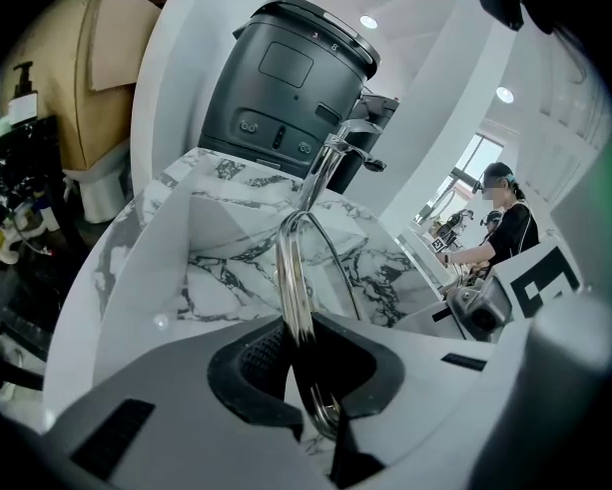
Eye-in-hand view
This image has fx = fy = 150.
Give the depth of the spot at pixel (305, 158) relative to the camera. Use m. That's 0.575 m.
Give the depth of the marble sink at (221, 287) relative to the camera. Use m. That's 0.236 m.
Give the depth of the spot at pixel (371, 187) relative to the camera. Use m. That's 0.543 m.
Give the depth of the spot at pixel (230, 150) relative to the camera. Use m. That's 0.453 m.
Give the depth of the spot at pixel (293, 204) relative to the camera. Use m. That's 0.290 m.
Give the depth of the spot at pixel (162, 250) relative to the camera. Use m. That's 0.109 m.
